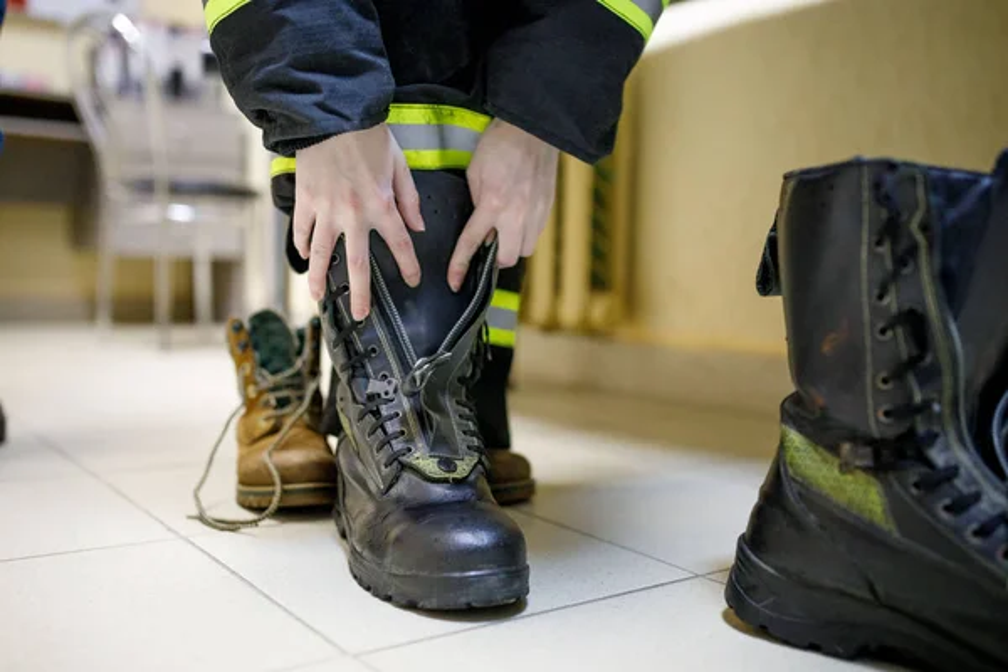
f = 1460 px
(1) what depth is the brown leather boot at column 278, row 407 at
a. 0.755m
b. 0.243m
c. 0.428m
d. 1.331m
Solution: d
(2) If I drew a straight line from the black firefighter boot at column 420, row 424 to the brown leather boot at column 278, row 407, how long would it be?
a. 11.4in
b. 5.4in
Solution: a
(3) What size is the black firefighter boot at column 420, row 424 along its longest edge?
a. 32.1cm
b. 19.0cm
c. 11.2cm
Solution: a
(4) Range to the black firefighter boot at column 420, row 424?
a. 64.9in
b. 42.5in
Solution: b
